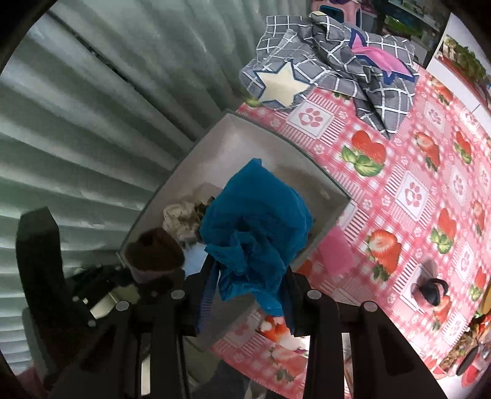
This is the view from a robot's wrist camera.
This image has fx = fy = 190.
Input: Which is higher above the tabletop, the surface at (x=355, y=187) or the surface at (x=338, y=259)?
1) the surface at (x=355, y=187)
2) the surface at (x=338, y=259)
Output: 2)
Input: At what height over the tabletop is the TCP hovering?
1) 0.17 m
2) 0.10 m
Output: 1)
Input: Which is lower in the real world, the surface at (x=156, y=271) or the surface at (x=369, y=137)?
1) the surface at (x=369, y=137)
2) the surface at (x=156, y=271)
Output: 1)
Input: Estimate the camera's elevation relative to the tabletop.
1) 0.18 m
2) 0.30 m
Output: 2)
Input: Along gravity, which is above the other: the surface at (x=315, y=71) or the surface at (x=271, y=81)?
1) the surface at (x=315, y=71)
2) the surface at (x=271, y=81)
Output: 1)
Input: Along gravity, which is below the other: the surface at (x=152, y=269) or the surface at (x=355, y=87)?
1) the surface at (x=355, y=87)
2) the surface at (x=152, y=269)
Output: 1)
